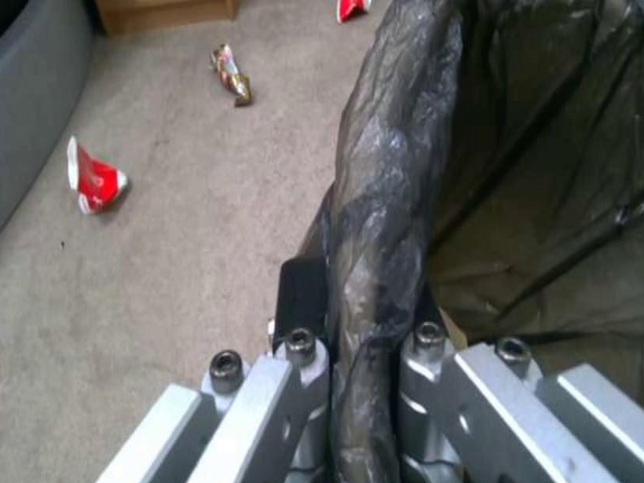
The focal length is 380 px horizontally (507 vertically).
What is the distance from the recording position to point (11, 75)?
2.374 ft

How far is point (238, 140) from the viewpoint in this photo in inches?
32.03

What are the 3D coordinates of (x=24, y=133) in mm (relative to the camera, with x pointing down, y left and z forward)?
(-164, 601, 755)

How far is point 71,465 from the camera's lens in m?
0.490

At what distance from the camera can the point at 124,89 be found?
0.944m

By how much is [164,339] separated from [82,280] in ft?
0.627

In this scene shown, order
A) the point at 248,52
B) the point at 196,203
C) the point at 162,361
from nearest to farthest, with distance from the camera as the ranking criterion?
1. the point at 162,361
2. the point at 196,203
3. the point at 248,52

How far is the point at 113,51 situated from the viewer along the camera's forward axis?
104.6 cm

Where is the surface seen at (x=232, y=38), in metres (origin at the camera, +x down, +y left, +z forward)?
(-0.413, 0.243, 1.040)

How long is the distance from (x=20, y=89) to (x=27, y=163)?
0.110 meters

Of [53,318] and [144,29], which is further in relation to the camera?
[144,29]

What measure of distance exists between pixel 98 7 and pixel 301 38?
1.912ft

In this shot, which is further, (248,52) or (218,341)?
(248,52)

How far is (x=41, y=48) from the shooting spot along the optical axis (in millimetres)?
793

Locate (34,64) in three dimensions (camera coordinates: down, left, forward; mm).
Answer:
(-276, 597, 774)

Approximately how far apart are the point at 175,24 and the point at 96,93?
289 millimetres

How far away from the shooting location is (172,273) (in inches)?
25.32

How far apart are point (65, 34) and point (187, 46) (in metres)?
0.284

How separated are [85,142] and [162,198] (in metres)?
0.269

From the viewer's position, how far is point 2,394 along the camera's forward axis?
546 mm

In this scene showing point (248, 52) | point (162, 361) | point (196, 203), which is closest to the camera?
point (162, 361)

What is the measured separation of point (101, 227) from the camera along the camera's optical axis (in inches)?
27.79
